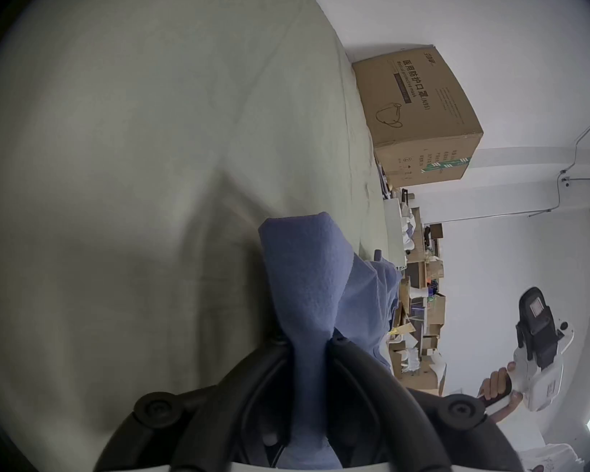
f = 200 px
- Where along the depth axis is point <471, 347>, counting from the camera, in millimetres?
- 1944 millimetres
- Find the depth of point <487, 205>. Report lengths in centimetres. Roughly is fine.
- 208 centimetres
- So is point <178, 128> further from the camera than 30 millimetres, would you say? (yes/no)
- yes
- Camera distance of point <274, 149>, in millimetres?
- 145 millimetres
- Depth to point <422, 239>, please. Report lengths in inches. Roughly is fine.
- 66 inches
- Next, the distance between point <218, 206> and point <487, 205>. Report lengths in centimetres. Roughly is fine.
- 349 centimetres
